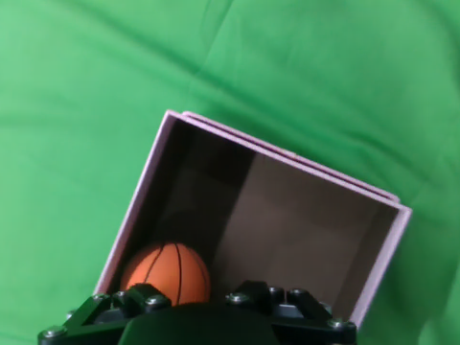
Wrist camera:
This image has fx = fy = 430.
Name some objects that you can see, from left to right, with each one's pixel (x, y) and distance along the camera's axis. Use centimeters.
1. orange basketball: [175, 270]; 27.0 cm
2. pink open box: [251, 208]; 31.6 cm

